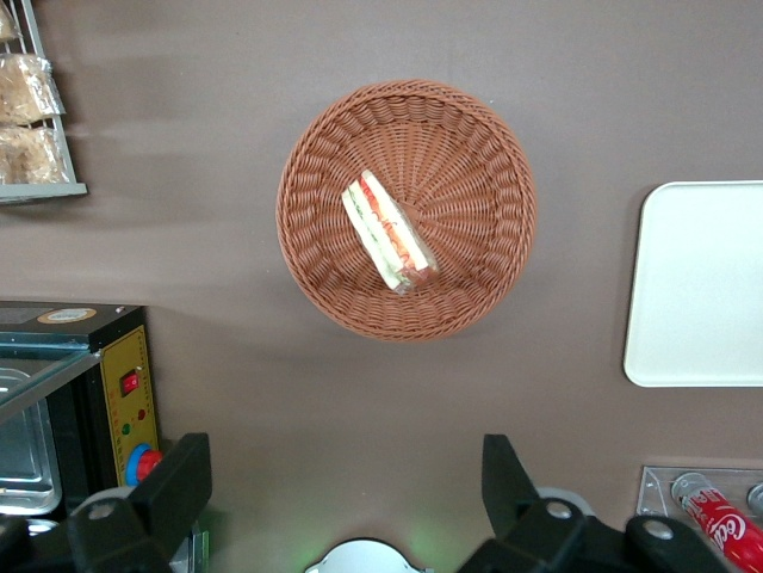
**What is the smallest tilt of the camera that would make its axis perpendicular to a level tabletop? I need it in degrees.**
14 degrees

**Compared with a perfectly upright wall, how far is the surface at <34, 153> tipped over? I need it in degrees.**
71 degrees

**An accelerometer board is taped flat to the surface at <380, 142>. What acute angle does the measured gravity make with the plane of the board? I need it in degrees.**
87 degrees

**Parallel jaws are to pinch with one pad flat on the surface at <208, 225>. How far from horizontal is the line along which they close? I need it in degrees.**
90 degrees

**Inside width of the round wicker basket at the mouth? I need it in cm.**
28 centimeters

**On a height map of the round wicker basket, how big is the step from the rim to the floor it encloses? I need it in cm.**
5 centimeters

